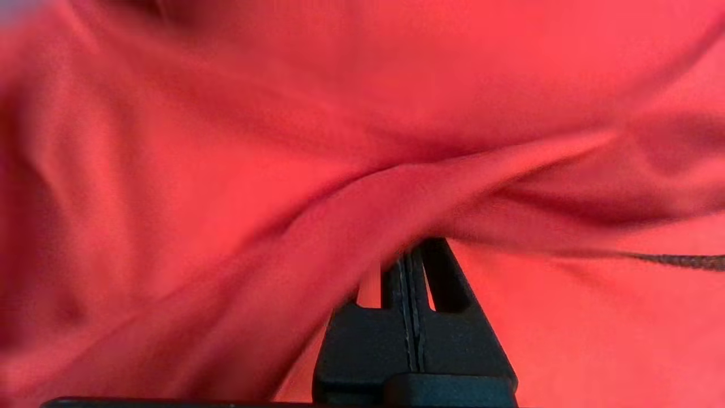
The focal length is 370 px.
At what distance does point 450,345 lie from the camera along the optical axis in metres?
0.074

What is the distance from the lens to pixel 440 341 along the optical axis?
75 mm

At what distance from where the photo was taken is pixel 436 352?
0.073 meters

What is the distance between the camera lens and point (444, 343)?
75mm

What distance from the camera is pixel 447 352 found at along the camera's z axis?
0.239 feet
